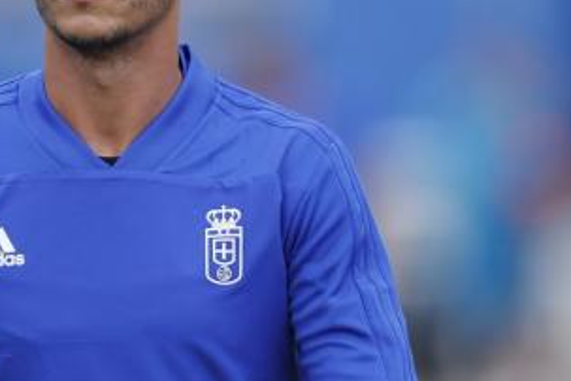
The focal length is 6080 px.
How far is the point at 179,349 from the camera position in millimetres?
10429

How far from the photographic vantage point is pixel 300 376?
10661 millimetres

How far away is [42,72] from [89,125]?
10.0 inches

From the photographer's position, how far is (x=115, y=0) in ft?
34.6

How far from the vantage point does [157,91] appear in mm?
10849

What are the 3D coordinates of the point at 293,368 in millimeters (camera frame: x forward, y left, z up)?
(10731, -13, -314)

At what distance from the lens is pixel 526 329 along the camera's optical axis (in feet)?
111

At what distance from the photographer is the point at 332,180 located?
35.0 ft

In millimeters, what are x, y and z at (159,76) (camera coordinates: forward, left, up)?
(10849, 225, 203)

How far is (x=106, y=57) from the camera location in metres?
10.7

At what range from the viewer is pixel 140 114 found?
1082 cm

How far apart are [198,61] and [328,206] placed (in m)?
0.63

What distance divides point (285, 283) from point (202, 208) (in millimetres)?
195

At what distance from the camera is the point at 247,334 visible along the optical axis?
10510mm

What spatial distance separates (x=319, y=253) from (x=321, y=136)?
1.14ft

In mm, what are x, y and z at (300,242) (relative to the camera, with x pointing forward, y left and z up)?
(10566, -26, -90)

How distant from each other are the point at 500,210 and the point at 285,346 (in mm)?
21733
